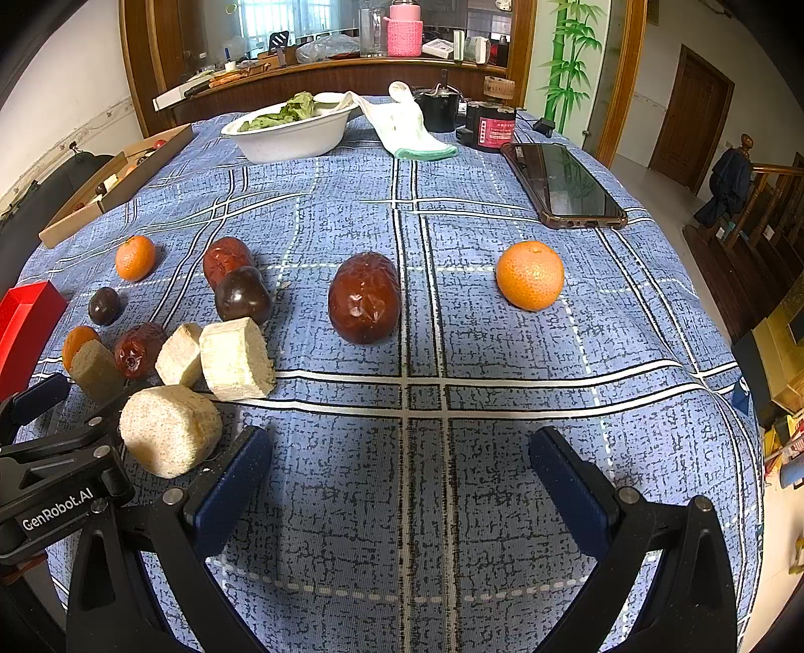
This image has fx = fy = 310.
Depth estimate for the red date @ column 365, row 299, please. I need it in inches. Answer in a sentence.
The depth of the red date @ column 365, row 299 is 4.8 inches.

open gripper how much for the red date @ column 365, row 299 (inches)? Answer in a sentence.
To grasp the red date @ column 365, row 299, the gripper must open about 1.2 inches.

